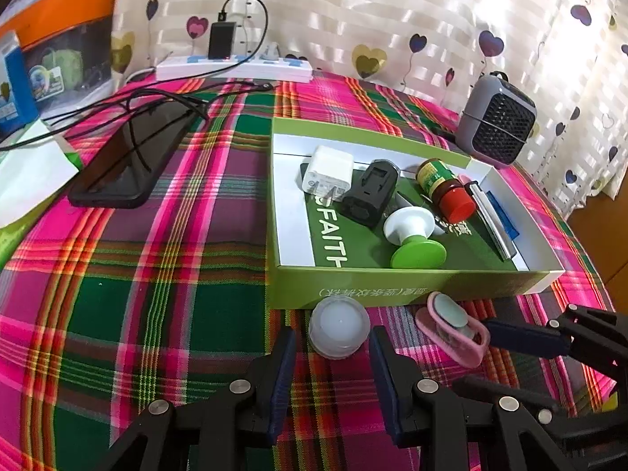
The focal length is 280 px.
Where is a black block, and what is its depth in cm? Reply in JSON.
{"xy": [371, 192], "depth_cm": 17.7}
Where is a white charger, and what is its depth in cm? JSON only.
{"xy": [328, 174], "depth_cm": 17.9}
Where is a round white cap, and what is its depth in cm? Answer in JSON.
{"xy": [340, 332], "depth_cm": 11.7}
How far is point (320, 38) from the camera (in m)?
0.382
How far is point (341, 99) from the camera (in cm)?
35.2
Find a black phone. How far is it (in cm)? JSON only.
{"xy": [130, 161], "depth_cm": 16.1}
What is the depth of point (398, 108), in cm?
39.9
